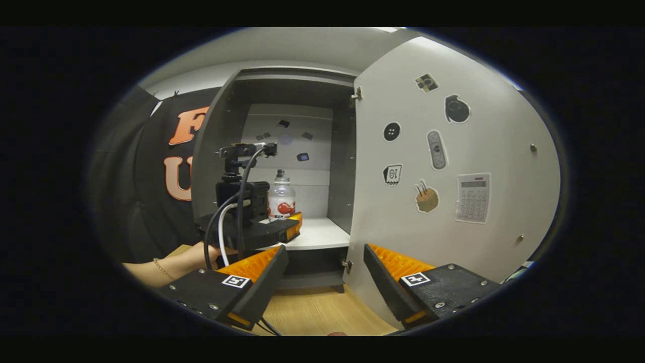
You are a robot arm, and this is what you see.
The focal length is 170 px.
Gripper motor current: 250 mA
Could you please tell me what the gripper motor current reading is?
It is 250 mA.
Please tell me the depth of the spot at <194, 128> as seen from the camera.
Somewhere near 0.678 m.
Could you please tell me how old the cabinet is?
Sorry, I can't tell its age from a photo.
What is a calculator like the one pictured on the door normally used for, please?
Doing arithmetic.
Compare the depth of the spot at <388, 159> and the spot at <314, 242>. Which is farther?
Farther: the spot at <314, 242>
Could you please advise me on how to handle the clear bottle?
Grip it gently around the body and keep it upright so that it doesn't tip or get crushed.
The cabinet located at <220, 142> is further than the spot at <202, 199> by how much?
About 0.074 m.
